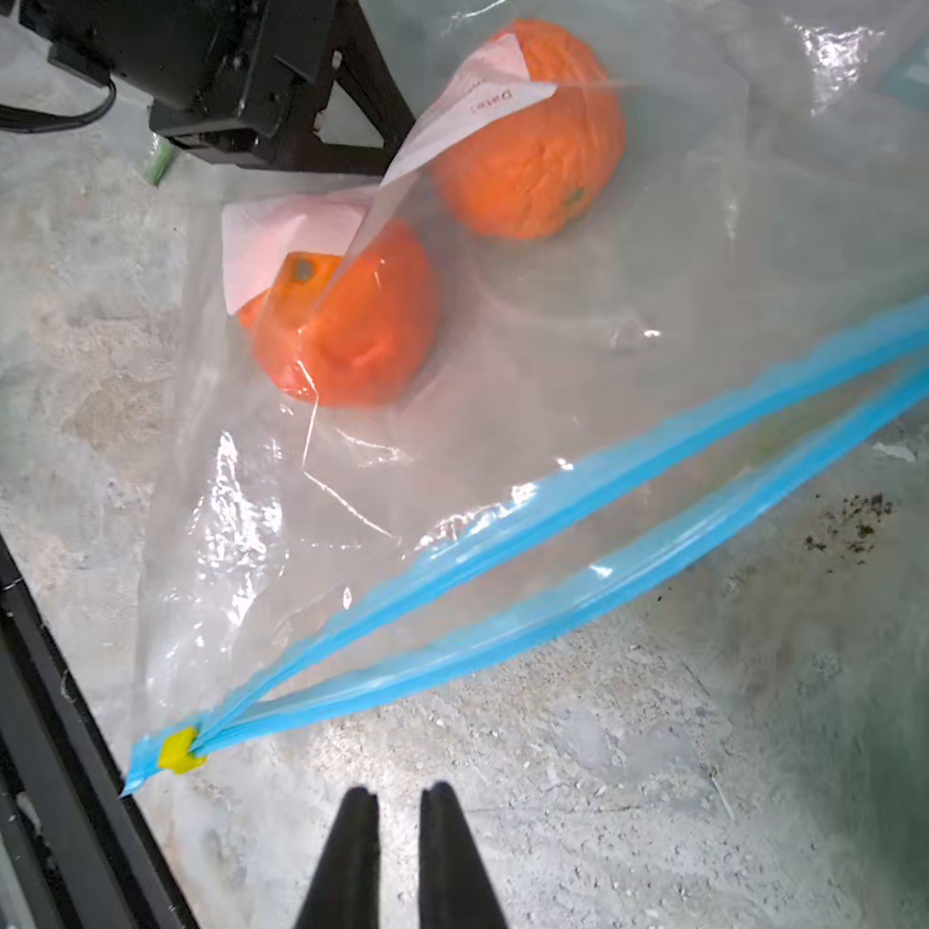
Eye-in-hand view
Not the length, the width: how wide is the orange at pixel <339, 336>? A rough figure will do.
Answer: ~71 millimetres
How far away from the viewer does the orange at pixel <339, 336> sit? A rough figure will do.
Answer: ~212 millimetres
